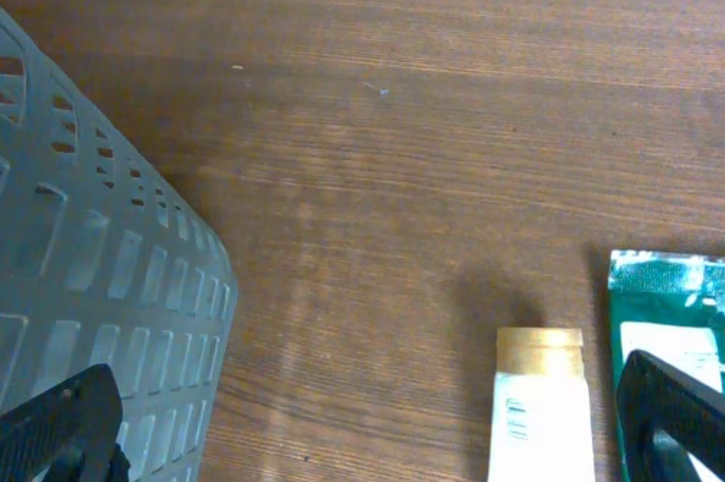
Q: For the green packet at (x=718, y=313) to stay on its side of the gripper but get farther away, must it move left or right in the camera's view?
A: right
Q: If the green packet at (x=718, y=313) were slid sideways to the nearer side edge of the photo, which edge would it reach, left or right?
A: right
Q: In a horizontally flipped, selfie-style version of this photo, is the grey slotted basket at (x=62, y=274) on the left or right?
A: right
